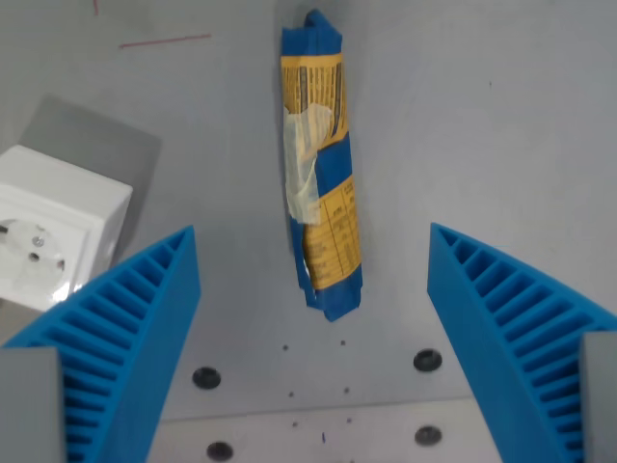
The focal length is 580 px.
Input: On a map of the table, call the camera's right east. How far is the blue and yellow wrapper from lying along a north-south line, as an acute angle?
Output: 7°
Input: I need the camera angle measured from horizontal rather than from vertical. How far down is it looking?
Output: 67°
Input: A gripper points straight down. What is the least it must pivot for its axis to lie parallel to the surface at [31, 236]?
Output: 80°
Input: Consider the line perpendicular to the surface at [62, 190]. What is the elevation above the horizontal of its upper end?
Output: 2°
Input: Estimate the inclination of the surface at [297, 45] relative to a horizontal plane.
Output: 53°
